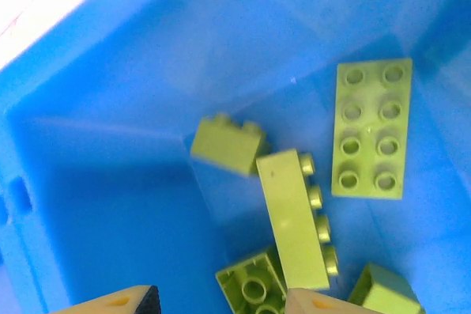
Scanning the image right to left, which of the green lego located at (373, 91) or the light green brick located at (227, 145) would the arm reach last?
the light green brick
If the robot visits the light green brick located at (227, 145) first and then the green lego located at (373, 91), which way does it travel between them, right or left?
right
